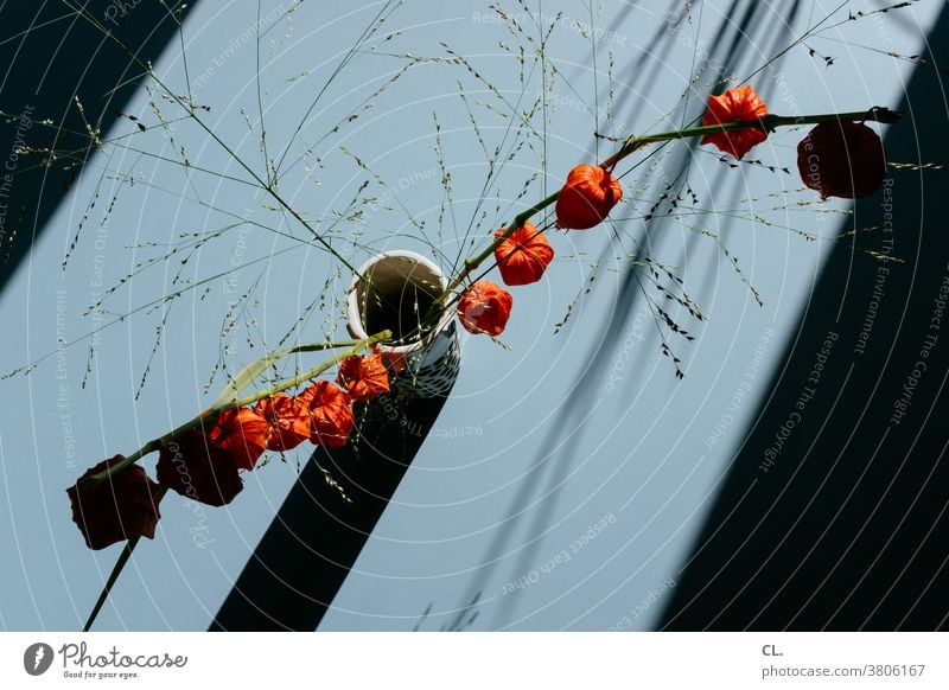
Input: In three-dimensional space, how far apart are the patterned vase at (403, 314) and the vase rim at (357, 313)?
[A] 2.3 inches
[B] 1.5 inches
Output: A
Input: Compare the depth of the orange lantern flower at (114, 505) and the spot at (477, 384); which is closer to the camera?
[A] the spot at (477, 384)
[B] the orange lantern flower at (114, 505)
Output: B
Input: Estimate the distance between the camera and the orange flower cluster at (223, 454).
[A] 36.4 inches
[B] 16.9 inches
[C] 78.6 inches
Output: A
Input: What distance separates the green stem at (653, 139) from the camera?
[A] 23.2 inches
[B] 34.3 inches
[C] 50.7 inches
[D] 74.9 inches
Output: B
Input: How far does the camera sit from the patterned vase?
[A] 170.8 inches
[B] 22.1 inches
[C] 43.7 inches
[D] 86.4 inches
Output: C
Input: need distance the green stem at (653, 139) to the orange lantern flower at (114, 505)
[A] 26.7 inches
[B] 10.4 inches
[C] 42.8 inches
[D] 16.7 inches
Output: D
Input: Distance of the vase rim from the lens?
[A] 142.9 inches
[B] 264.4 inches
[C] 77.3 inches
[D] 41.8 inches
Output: D
